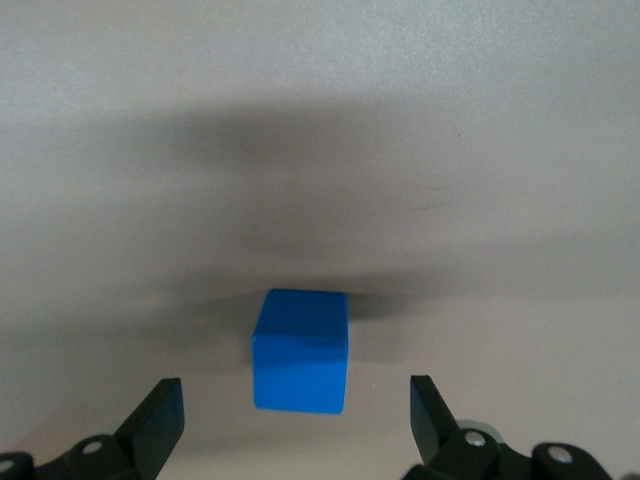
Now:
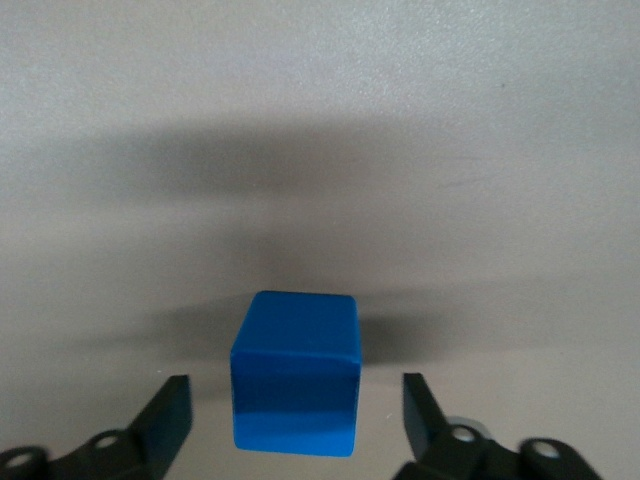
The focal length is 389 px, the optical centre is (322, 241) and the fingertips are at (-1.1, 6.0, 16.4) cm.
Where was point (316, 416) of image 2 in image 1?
[315, 384]
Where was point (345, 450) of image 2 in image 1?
[337, 408]
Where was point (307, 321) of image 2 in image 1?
[309, 313]
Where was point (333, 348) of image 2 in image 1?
[328, 334]
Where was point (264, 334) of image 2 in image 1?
[276, 323]
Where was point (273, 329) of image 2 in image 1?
[283, 319]
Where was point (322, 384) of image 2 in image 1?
[320, 361]
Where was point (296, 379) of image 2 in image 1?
[300, 357]
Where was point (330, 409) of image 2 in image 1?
[325, 380]
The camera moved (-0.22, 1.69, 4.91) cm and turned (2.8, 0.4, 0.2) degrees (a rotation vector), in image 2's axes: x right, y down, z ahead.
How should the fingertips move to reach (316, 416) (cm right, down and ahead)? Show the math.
Same point in image 1: (315, 384)
Lens distortion: small
Without the rotation = (315, 384) rotated by (-2.8, -0.4, -0.2) degrees = (313, 406)
Parallax in y = 406 − 416 = -10 px
Pixels from centre = 406 − 241 = 165 px
Depth = (focal length × move down − pixels from centre × move ahead) ÷ parallax = (389 × 1.69 − 165 × 4.91) ÷ (-10) = (657.41 − 810.15) ÷ (-10) = -152.74 ÷ (-10) = 15.3 cm
Right of the camera = (x − centre x) × depth ÷ focal length = (316 − 322) × 15.3 ÷ 389 = -0.2 cm
Down from the camera = (y − centre y) × depth ÷ focal length = (416 − 241) × 15.3 ÷ 389 = 6.9 cm
From the fingertips = (right, down, depth) − fingertips = (-0.2, 6.9, 15.3) − (-1.1, 6.0, 16.4) = (0.9, 0.9, -1.1) cm
Is that point where the fingertips would close? yes
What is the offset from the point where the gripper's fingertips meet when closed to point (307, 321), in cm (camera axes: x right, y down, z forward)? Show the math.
Same point in image 1: (309, 313)
Lens distortion: small
Without the rotation = (309, 313) rotated by (-2.8, -0.4, -0.2) degrees = (306, 333)
Parallax in y = 333 − 321 = 12 px
Pixels from centre = 333 − 241 = 92 px
Depth = (focal length × move down − pixels from centre × move ahead) ÷ parallax = (389 × 1.69 − 92 × 4.91) ÷ 12 = (657.41 − 451.72) ÷ 12 = 205.69 ÷ 12 = 17.1 cm
Right of the camera = (x − centre x) × depth ÷ focal length = (307 − 322) × 17.1 ÷ 389 = -0.7 cm
Down from the camera = (y − centre y) × depth ÷ focal length = (321 − 241) × 17.1 ÷ 389 = 3.5 cm
From the fingertips = (right, down, depth) − fingertips = (-0.7, 3.5, 17.1) − (-1.1, 6.0, 16.4) = (0.4, -2.5, 0.7) cm
Is that point where the fingertips would close? no
